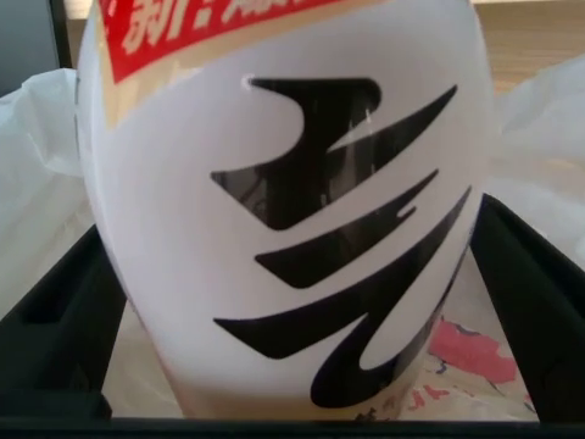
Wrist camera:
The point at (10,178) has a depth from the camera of 9 centimeters.
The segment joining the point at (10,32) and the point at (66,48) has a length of 4 centimeters.
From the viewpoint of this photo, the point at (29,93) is 10 centimeters away.
